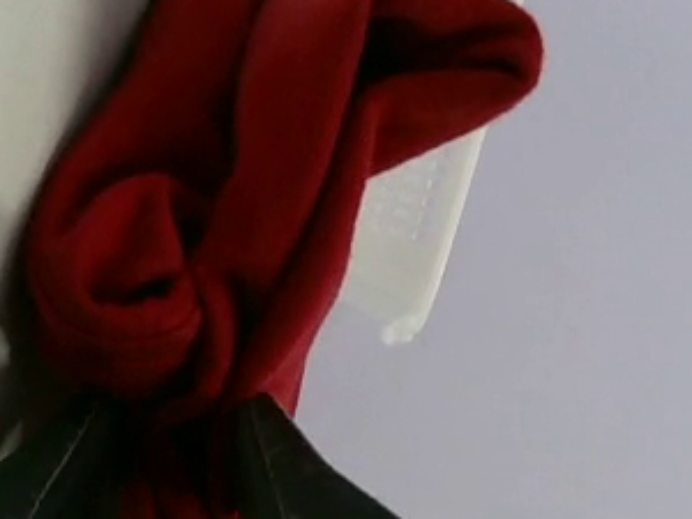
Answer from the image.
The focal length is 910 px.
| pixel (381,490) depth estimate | 32 inches |
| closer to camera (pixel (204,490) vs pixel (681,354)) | Pixel (204,490) |
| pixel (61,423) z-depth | 5 inches |
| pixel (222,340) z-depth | 5 inches |
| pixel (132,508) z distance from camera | 5 inches |
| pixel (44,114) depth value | 5 inches |
